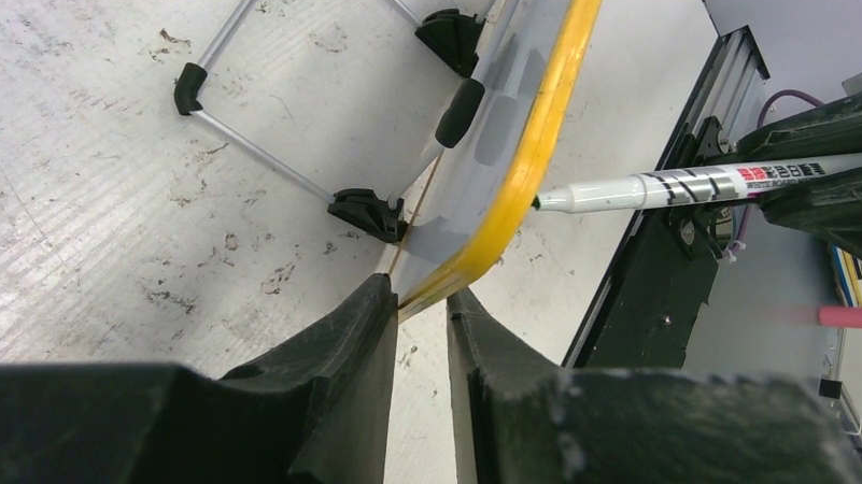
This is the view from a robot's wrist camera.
- left or right of the gripper, the white marker located at x=679, y=187?
= right
- how far till the fingertips are even with the white marker located at x=679, y=187
Measure in m. Digits only.
= 0.009
